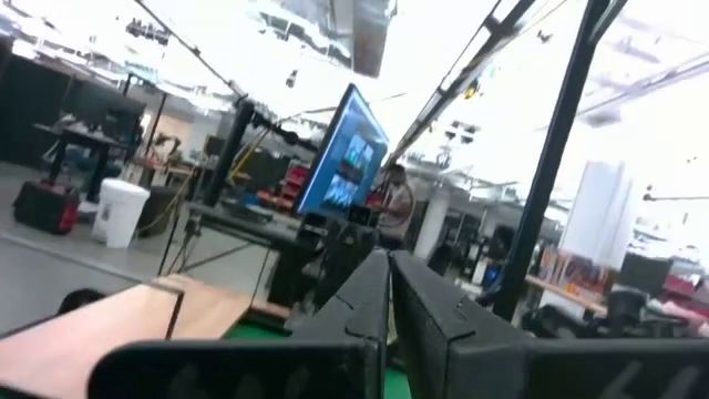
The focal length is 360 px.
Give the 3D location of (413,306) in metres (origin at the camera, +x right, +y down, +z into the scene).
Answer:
(0.012, 0.023, 0.079)

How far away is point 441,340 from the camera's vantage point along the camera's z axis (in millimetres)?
61

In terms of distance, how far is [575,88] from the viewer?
753mm

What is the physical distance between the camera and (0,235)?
115.04 inches

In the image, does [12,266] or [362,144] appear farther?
[12,266]

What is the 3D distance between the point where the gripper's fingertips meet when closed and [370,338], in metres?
0.053

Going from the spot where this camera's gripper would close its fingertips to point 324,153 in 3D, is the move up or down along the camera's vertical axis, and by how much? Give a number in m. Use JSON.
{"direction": "up", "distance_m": 0.164}

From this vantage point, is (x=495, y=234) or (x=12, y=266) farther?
(x=495, y=234)

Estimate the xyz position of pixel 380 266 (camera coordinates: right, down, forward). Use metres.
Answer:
(0.006, 0.016, 0.092)

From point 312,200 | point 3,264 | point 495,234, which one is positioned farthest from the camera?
point 495,234

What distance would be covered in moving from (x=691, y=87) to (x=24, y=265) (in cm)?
532.7

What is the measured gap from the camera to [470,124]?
4.390 metres

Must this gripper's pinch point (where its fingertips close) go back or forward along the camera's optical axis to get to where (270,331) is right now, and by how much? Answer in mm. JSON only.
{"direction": "forward", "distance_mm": 637}

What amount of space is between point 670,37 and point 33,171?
22.239ft

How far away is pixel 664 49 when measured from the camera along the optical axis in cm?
274.9

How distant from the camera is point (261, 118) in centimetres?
129.8

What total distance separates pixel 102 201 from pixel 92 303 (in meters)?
3.585

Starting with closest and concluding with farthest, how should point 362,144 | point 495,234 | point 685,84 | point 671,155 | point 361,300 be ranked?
point 361,300, point 362,144, point 685,84, point 671,155, point 495,234

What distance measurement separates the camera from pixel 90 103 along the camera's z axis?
12.812 ft

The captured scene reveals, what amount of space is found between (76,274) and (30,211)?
1247 mm

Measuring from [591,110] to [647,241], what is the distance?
1.390m

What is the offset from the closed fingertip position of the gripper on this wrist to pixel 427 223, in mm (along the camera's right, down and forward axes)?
(872, 238, 4457)

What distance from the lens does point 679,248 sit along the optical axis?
342.7 centimetres

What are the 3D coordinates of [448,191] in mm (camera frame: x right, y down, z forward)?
(1141, -150, 4532)

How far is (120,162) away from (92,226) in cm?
87.2

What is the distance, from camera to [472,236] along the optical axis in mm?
4516

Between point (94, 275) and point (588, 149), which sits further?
point (588, 149)
